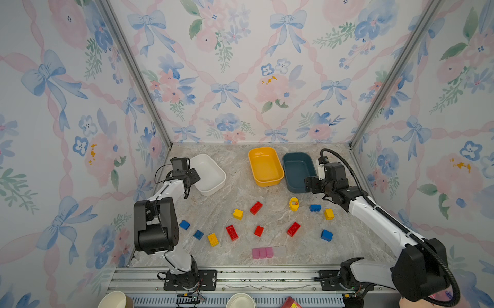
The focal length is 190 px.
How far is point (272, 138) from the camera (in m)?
1.248
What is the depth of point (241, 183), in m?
1.050
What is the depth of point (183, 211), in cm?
94.3
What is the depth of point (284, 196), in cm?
99.6
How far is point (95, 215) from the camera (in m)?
0.670
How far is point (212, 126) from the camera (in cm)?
116.3
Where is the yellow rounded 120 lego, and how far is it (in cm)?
(294, 201), 94.6 cm
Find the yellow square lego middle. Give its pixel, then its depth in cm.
(237, 214), 90.9 cm
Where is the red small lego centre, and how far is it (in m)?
(259, 230), 0.881 m
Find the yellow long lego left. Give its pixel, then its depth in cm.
(212, 237), 84.8 cm
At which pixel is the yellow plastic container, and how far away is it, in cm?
(267, 169), 109.2 cm
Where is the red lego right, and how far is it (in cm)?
(295, 225), 88.0 cm
